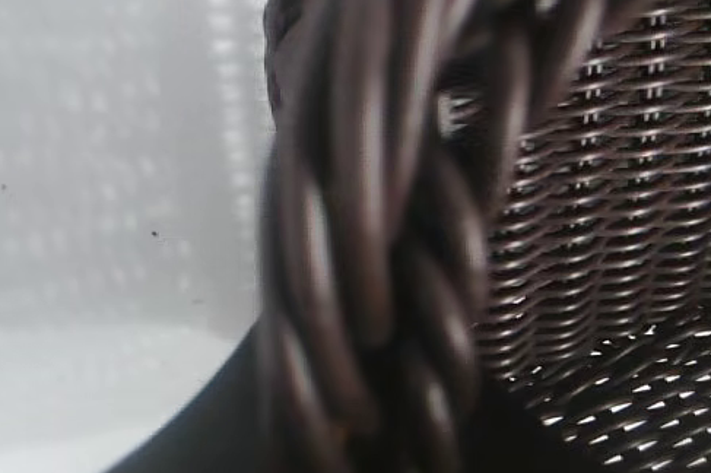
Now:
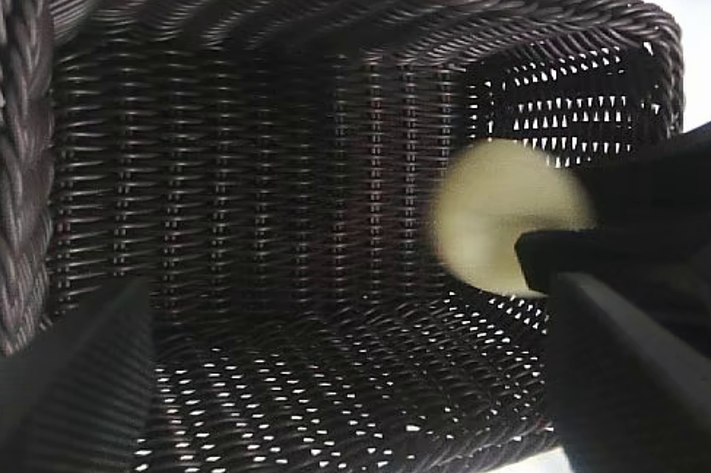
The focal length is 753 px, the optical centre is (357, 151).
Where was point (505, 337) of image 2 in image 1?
out of view
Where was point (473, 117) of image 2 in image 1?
out of view
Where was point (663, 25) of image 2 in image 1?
out of view
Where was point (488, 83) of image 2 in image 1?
out of view
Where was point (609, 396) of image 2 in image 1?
on the gripper
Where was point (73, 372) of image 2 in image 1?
on the gripper
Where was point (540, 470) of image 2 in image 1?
out of view
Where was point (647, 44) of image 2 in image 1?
out of view
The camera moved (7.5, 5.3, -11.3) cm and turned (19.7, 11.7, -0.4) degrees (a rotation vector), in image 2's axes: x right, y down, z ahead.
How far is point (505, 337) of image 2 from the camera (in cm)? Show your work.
Match in image 1: out of view, so can't triangulate
Depth ~ 34.3 cm
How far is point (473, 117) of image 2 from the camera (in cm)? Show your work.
Match in image 1: out of view, so can't triangulate
Depth ~ 37.6 cm
